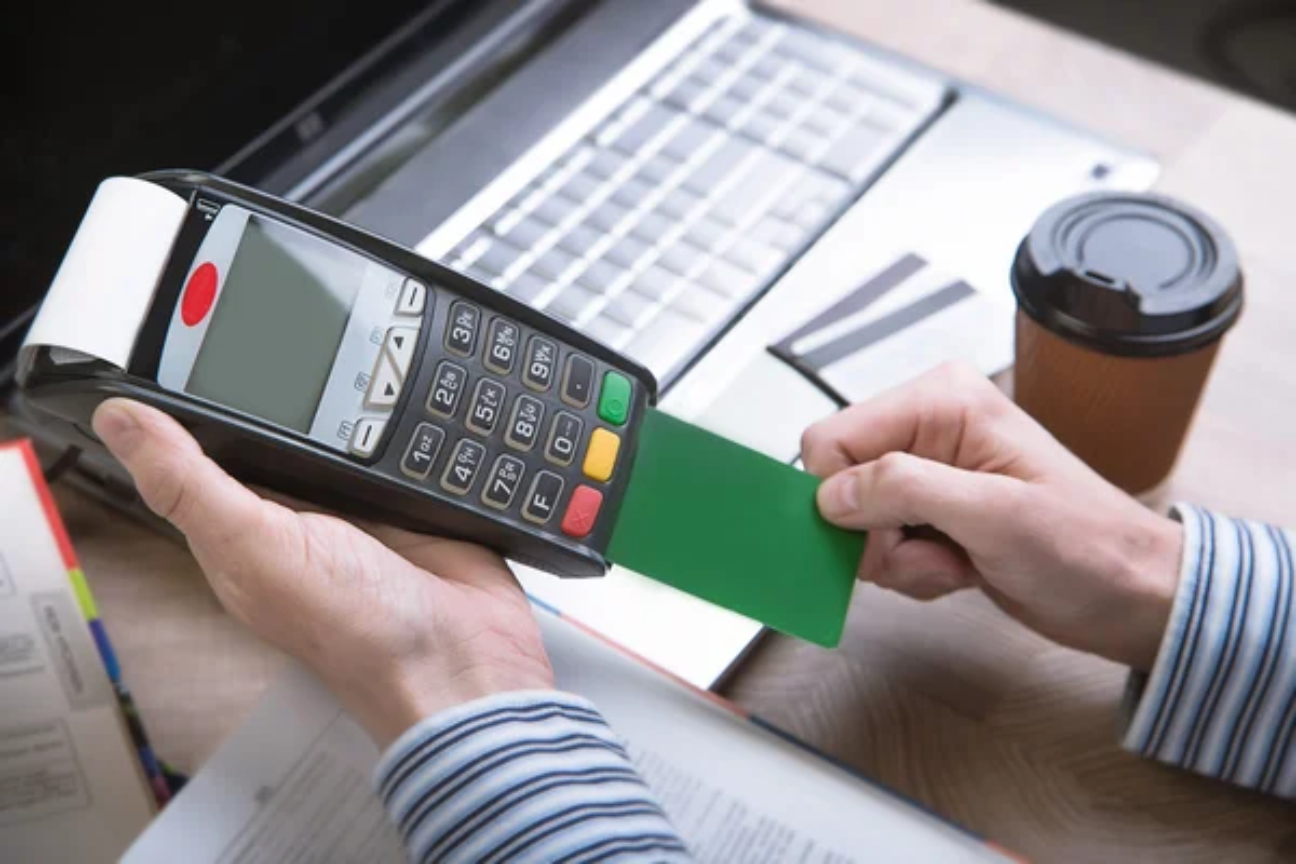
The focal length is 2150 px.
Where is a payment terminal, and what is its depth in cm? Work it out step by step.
Pixel: (340, 368)
Edge pixels: (63, 264), (629, 476)
Span in the image = sqrt((629 - 63)^2 + (476 - 264)^2) = 604 px
True span: about 18.1 cm
Distance from the camera = focal length * true span / span in the image = 2150 * 18.1 / 604 = 64.4 cm
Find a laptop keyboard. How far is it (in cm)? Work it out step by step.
Pixel: (698, 189)
Edge pixels: (525, 301), (893, 68)
Span in the image = sqrt((893 - 525)^2 + (301 - 68)^2) = 436 px
True span: about 16.1 cm
Distance from the camera = focal length * true span / span in the image = 2150 * 16.1 / 436 = 79.4 cm
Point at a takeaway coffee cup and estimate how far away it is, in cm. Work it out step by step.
Pixel: (1122, 327)
Edge pixels: (1109, 478), (1132, 195)
Span in the image = sqrt((1132 - 1109)^2 + (478 - 195)^2) = 284 px
True span: about 8.9 cm
Distance from the camera = focal length * true span / span in the image = 2150 * 8.9 / 284 = 67.4 cm
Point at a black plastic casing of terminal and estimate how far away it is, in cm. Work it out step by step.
Pixel: (312, 456)
Edge pixels: (27, 353), (623, 487)
Span in the image = sqrt((623 - 27)^2 + (487 - 353)^2) = 611 px
True span: about 18.1 cm
Distance from the camera = focal length * true span / span in the image = 2150 * 18.1 / 611 = 63.7 cm
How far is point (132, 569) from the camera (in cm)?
71.9
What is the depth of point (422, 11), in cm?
83.0
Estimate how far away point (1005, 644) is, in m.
0.701
